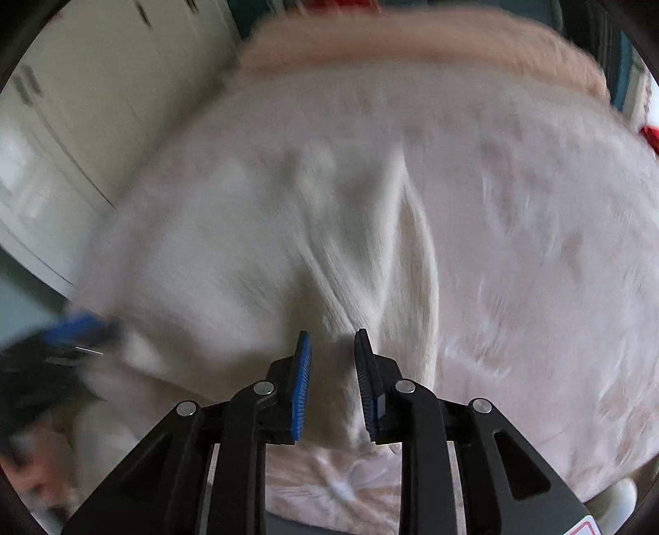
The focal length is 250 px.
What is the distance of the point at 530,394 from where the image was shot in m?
0.15

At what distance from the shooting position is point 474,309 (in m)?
0.21

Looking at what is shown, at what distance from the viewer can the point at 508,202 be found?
10.50 inches

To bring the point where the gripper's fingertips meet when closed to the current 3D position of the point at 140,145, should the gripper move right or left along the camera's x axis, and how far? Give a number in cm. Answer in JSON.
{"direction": "left", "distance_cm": 74.1}

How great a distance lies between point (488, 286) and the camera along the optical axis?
220 millimetres

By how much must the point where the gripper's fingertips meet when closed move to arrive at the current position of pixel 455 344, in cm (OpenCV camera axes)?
(10.6, 2.1, 6.9)

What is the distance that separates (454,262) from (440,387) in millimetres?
125

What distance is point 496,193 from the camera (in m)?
0.28

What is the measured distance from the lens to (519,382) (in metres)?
0.16

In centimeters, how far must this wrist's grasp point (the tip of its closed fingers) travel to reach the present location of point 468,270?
17.6

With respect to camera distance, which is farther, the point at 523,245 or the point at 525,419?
the point at 523,245

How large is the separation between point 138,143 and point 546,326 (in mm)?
1224

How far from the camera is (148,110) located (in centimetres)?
68.0

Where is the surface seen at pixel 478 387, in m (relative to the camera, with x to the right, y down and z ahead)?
(0.123, 0.091, 0.173)

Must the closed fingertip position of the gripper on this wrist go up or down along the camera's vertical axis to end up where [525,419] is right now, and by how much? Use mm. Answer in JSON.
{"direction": "down", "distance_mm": 84}

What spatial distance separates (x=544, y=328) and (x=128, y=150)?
122.1cm

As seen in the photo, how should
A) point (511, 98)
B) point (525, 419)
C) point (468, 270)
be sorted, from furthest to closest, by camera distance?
point (511, 98) > point (468, 270) > point (525, 419)

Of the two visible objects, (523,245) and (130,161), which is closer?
(523,245)

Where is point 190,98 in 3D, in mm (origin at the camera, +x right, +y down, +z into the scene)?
(-644, -819, 816)

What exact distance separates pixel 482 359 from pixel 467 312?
47 mm

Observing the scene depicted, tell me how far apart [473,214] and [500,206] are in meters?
0.05

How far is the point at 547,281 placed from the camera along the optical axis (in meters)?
0.20

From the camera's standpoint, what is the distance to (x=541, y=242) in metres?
0.23

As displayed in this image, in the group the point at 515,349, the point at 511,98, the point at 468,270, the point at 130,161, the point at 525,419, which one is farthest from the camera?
the point at 130,161

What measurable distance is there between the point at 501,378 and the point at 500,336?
1.58 inches

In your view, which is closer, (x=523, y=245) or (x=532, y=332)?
(x=532, y=332)

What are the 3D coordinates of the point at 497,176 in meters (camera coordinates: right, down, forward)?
(0.240, -0.147, 0.292)
